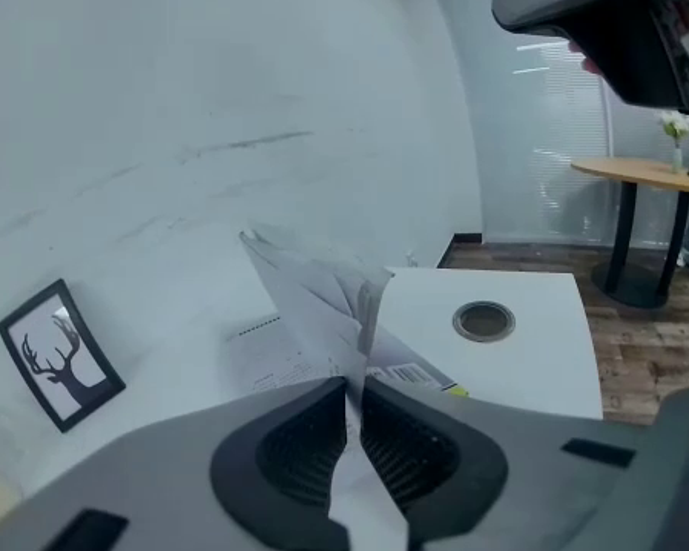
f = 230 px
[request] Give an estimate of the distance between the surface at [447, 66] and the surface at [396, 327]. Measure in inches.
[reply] About 87.8 in
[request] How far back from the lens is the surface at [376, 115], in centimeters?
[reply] About 93.8 cm
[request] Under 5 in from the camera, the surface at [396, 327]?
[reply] No
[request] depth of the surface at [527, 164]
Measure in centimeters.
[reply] About 149.1 cm
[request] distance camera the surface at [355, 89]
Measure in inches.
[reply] About 31.7 in
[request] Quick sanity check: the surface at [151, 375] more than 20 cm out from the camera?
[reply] Yes
